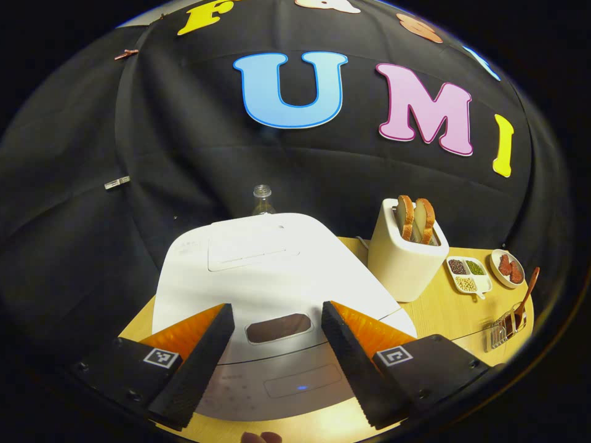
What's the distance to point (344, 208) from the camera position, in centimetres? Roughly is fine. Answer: About 60cm
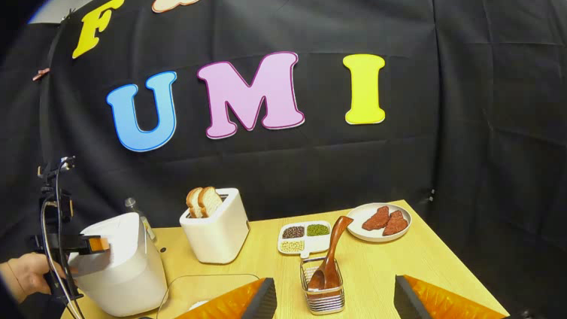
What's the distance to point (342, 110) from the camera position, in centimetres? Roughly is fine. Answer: About 84cm
